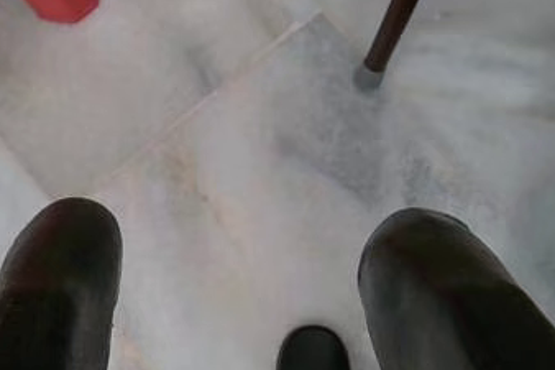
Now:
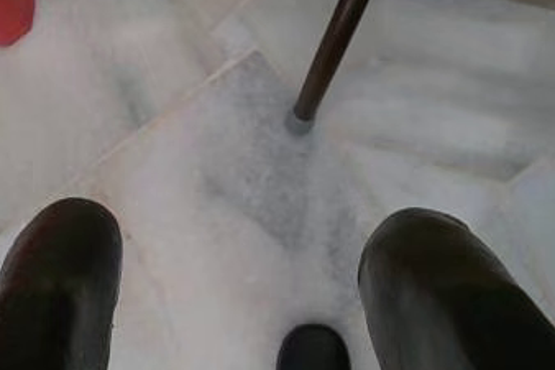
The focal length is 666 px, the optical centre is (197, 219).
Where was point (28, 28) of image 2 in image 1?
[96, 5]
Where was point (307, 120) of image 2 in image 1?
[379, 72]
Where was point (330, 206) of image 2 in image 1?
[405, 158]
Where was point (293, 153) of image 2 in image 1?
[364, 108]
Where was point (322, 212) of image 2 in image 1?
[397, 164]
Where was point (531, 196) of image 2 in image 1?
out of view
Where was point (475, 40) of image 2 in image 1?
out of view
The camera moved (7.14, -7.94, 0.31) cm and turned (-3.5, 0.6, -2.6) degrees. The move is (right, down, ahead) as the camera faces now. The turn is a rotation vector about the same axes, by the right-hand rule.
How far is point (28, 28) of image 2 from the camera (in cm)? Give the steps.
Same point in image 1: (96, 5)
Lens distortion: small
Corrected for the turn = (96, 5) rotated by (3.5, -0.6, 2.6) degrees = (98, -46)
Shift in y = -46 - 28 = -74 px
Pixels from centre = -46 - 219 = -265 px
Depth = (focal length * move down - pixels from centre * move ahead) / shift = (666 * (-7.94) - (-265) * 0.31) / (-74) = (-5288.04 - (-82.15)) / (-74) = -5205.89 / (-74) = 70.3 cm
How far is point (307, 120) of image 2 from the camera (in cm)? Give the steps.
Same point in image 1: (379, 72)
Lens distortion: small
Corrected for the turn = (379, 72) rotated by (3.5, -0.6, 2.6) degrees = (382, 38)
Shift in y = 38 - 120 = -82 px
Pixels from centre = 38 - 219 = -181 px
Depth = (focal length * move down - pixels from centre * move ahead) / shift = (666 * (-7.94) - (-181) * 0.31) / (-82) = (-5288.04 - (-56.11)) / (-82) = -5231.93 / (-82) = 63.8 cm
